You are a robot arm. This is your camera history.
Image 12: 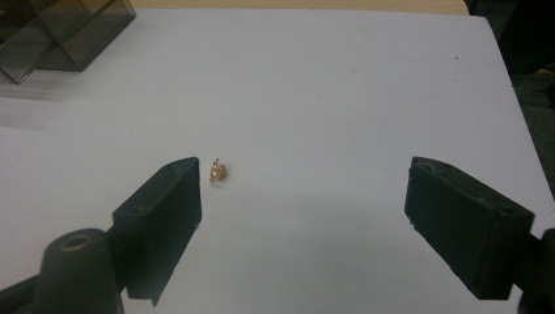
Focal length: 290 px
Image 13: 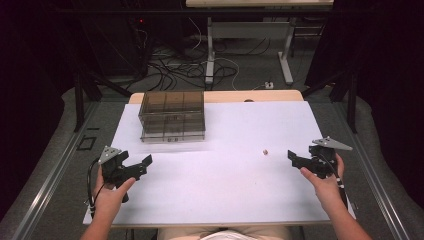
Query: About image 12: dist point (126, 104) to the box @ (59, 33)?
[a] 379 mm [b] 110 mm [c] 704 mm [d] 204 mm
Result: [b]
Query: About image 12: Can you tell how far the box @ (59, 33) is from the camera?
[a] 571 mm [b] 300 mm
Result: [b]
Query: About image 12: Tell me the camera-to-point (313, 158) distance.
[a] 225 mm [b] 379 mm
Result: [a]
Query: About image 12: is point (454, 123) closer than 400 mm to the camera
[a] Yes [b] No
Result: [a]
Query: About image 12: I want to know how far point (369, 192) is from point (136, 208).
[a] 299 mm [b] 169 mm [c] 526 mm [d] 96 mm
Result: [b]
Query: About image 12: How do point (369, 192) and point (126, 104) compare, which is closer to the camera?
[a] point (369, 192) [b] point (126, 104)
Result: [a]
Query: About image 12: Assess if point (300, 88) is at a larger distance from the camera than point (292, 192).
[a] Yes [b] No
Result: [a]
